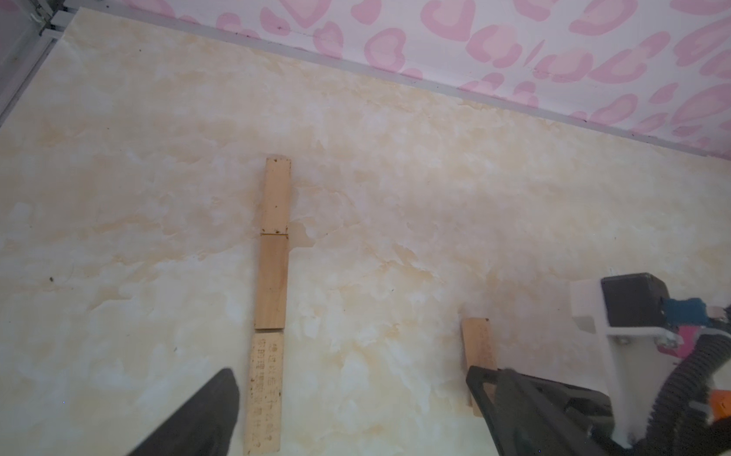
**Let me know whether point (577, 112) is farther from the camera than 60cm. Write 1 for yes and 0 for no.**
0

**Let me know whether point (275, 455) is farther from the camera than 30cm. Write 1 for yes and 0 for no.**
0

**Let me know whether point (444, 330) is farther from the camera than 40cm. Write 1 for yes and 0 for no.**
0

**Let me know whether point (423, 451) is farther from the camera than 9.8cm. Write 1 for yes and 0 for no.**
1

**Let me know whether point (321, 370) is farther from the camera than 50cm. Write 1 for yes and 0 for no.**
0

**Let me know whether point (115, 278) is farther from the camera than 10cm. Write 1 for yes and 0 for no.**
1

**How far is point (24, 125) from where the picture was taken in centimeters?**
26.3cm

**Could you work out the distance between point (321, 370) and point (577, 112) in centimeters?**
51.9cm

